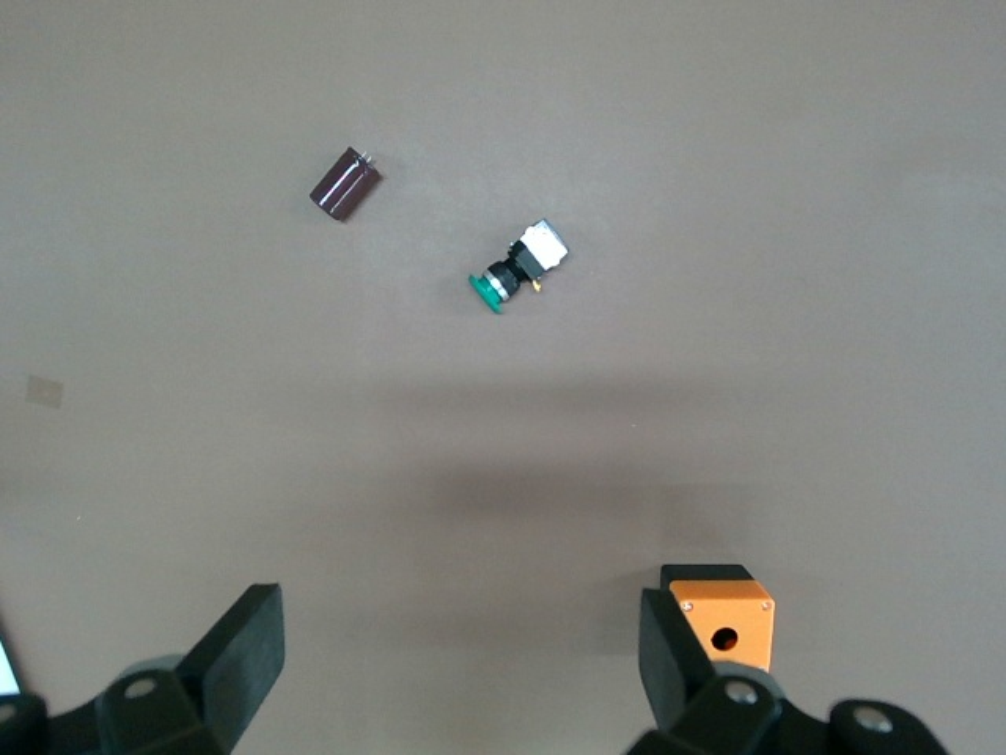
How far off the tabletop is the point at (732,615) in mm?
63 millimetres
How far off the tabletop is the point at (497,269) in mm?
21 millimetres
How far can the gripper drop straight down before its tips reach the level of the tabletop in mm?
364 millimetres
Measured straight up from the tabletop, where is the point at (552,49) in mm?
0 millimetres
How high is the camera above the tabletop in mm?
516 millimetres
